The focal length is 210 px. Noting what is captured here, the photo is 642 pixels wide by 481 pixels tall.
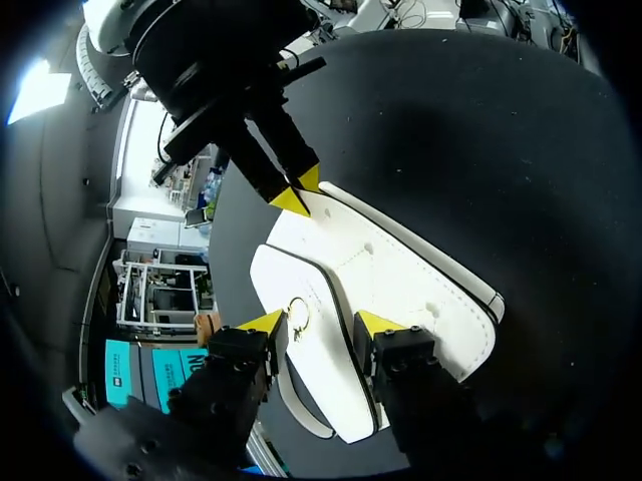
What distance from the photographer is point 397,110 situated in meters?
0.15

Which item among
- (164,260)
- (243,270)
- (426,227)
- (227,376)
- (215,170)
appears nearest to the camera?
(227,376)

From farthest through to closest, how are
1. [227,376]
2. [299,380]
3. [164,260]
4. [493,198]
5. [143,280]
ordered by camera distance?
[164,260] > [143,280] > [299,380] > [493,198] > [227,376]

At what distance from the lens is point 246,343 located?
0.08m

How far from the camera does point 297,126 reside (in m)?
0.27

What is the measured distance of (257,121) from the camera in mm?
123

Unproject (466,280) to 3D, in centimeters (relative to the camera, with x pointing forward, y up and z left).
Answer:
(10.0, -2.5, -8.5)

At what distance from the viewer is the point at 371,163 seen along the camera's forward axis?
167 millimetres

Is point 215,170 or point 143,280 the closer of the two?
point 143,280

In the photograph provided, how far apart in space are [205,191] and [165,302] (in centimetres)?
213.7

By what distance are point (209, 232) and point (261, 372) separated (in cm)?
457.8

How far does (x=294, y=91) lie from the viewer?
0.30 metres

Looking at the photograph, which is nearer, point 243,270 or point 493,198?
point 493,198

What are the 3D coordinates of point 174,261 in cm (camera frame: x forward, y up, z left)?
(328.0, -44.1, 275.4)

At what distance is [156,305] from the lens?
2346 millimetres

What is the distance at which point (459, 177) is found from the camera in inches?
4.27

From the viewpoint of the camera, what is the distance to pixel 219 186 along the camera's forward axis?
3.31 metres

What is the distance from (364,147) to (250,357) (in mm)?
176

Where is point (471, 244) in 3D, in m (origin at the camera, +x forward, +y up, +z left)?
(0.101, -0.004, -0.088)

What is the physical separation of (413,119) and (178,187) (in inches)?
214.10

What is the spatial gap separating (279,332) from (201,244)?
4302 millimetres

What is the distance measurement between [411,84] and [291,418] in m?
0.42

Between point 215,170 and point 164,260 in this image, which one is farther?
point 215,170
